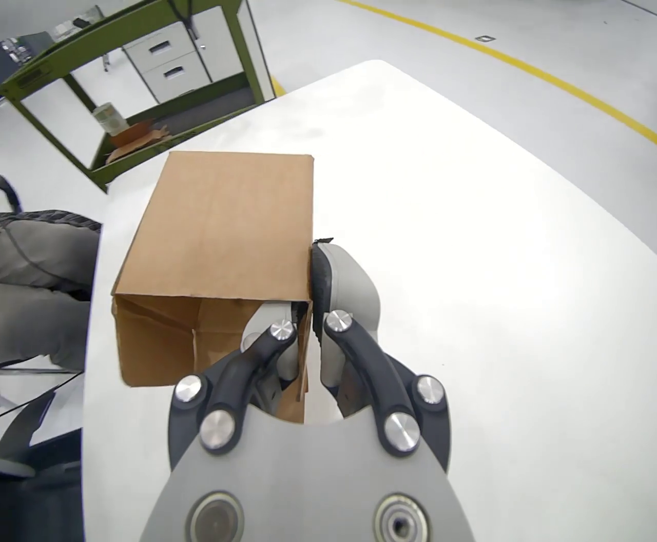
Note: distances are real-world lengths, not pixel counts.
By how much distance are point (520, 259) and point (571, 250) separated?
51 millimetres

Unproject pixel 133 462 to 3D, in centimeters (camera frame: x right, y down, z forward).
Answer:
(-17.3, 19.4, 22.0)

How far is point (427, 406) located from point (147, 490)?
287mm

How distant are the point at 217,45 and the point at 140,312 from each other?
1.735 m

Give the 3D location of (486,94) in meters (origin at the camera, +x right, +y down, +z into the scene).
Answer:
(0.955, -0.918, 1.275)

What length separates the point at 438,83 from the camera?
4.603 feet

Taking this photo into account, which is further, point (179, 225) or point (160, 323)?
point (160, 323)

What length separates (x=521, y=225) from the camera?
24.2 cm

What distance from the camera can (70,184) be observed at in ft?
5.384

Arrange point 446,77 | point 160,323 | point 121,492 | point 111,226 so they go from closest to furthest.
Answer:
point 160,323 < point 121,492 < point 111,226 < point 446,77

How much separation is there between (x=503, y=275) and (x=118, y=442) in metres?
0.412

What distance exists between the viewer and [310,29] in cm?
218.8

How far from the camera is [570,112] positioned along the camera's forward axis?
1095 millimetres

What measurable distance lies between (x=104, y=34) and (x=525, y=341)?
969mm

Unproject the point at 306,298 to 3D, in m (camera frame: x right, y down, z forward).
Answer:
(-0.004, 0.016, 0.100)

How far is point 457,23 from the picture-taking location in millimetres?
1765

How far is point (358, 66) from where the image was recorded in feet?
1.594

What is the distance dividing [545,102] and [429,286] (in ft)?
5.499

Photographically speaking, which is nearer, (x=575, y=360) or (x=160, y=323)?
(x=160, y=323)

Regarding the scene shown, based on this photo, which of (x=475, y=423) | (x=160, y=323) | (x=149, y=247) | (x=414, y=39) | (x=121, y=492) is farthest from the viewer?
(x=414, y=39)

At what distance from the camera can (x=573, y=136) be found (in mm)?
1020

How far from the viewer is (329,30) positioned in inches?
82.76
